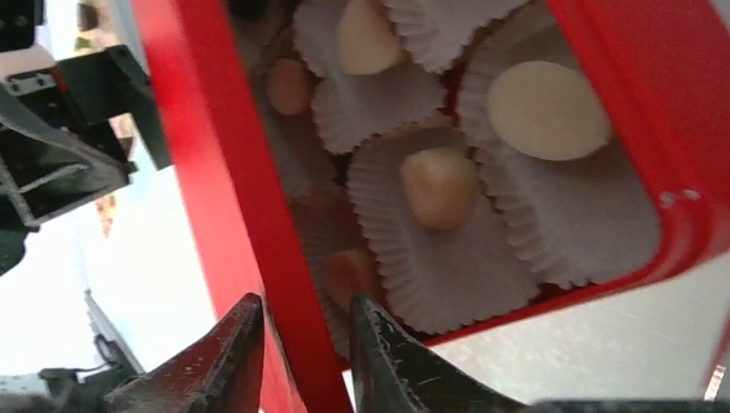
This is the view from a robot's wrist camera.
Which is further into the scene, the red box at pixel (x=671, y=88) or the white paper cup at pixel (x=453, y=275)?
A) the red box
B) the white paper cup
B) the white paper cup
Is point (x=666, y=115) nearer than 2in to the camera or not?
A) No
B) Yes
A) No
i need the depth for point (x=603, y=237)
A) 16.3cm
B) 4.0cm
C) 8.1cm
A) 16.3cm
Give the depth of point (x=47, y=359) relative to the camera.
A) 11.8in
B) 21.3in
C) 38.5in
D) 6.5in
C) 38.5in
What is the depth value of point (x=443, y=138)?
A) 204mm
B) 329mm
A) 204mm
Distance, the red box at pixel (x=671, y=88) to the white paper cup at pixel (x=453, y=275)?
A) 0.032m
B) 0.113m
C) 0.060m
B) 0.113m
